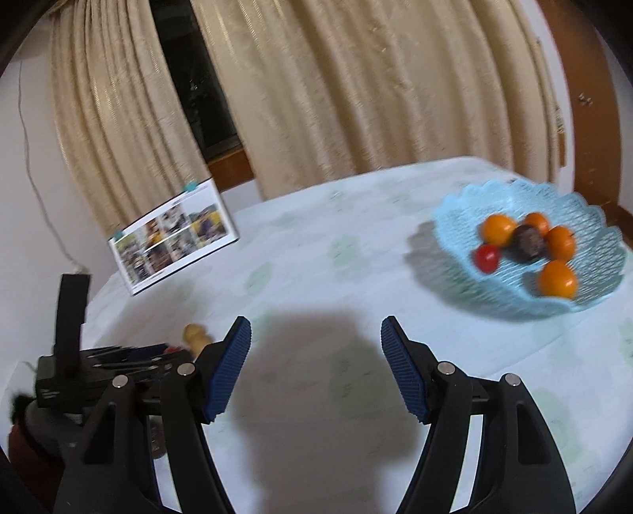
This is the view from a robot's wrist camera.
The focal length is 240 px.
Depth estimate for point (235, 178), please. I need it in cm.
Around 80.1 cm
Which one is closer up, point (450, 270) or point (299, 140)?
Point (450, 270)
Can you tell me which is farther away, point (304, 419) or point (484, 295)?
Point (484, 295)
